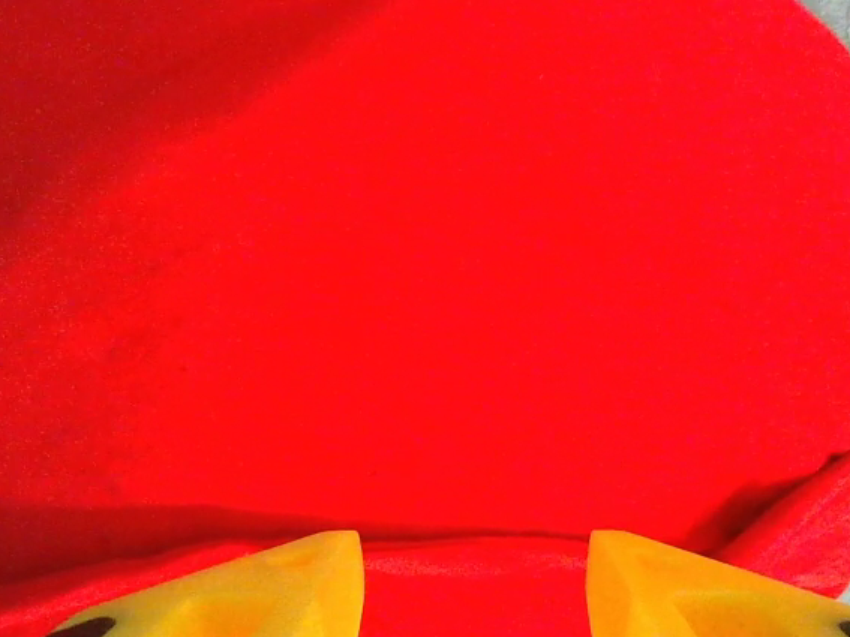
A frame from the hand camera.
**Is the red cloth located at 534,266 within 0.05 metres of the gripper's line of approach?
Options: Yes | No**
Yes

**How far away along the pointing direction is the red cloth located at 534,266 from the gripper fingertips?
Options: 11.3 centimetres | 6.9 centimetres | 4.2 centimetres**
11.3 centimetres

